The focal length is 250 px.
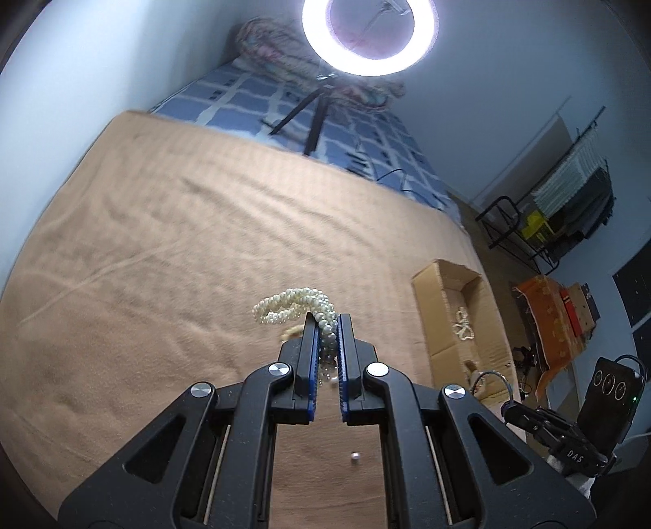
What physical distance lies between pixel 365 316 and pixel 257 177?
0.945 feet

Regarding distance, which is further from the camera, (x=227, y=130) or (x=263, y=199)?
(x=227, y=130)

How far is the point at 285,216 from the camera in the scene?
15.17 inches

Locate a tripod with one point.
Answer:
(368,36)

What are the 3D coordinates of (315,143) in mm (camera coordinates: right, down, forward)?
(-22, -243, 499)

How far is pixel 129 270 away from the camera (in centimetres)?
22.1

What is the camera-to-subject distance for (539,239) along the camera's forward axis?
1743 millimetres

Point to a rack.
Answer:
(570, 195)

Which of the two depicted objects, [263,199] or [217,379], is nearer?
[217,379]

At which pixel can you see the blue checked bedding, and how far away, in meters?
(252, 97), 0.636 meters

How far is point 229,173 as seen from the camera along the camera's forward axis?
37.9 centimetres

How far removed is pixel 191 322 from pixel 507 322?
1.649 meters

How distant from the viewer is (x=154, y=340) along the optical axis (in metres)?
0.201

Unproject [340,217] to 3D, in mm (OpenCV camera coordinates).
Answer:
(26, -71, 446)

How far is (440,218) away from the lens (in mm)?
655

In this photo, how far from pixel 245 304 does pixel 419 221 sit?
1.521 ft

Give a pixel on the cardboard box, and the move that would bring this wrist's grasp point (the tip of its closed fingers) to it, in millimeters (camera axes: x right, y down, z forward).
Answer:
(431, 293), offset (169, 23, 247)

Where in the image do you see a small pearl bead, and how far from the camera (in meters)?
[355, 456], 0.218 meters

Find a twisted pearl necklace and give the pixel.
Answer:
(284, 307)

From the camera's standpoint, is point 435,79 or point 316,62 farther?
point 435,79

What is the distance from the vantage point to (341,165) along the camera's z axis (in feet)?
1.961

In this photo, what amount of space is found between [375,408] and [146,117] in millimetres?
565

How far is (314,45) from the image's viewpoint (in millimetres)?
335
